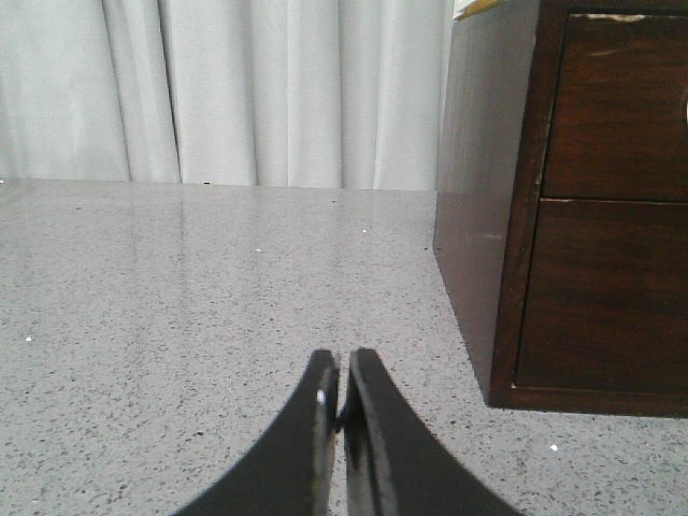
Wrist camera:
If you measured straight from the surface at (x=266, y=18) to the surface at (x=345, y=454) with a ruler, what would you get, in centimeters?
66.5 cm.
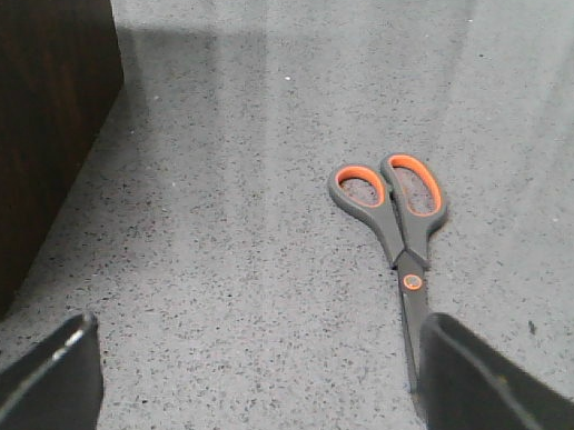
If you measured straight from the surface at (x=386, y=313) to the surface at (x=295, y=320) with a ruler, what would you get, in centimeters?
5.3 cm.
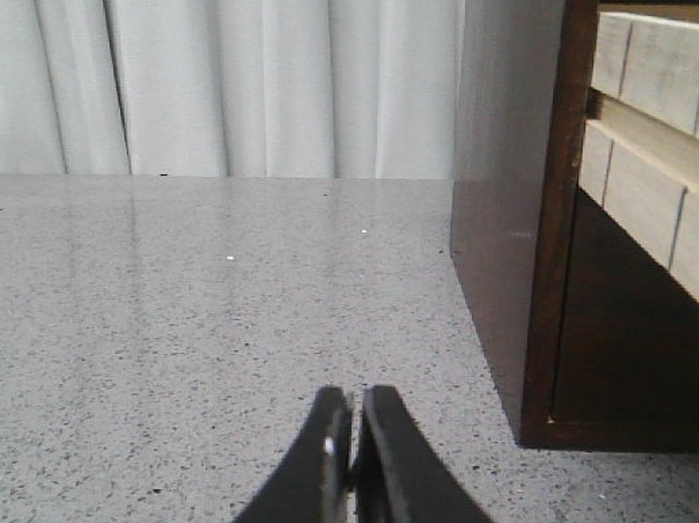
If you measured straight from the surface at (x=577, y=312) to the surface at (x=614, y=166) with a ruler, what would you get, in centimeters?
7.1 cm.
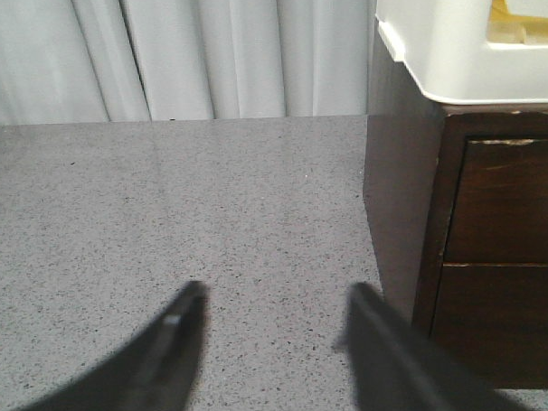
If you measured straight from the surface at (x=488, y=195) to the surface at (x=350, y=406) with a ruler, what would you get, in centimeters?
17.8 cm.
